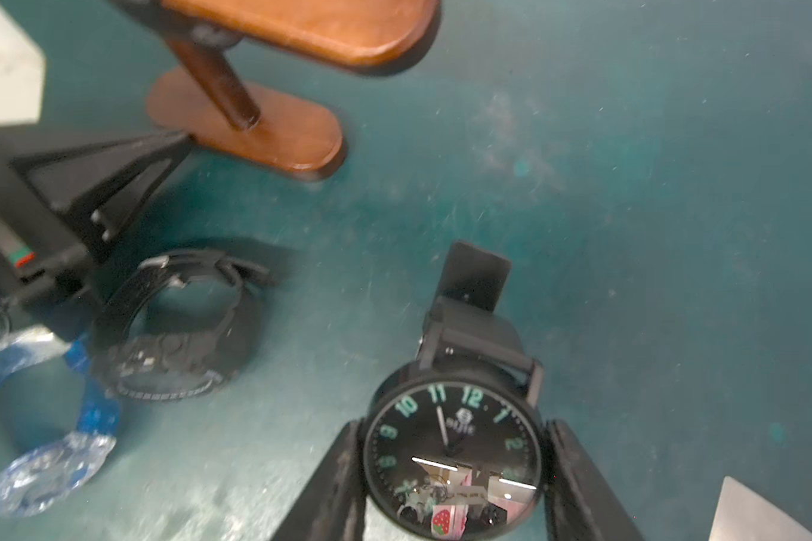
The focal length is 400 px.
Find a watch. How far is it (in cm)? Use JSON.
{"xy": [450, 430], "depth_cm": 9.1}
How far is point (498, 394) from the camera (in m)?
0.09
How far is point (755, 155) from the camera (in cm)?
30.1
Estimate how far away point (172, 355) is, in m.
0.18
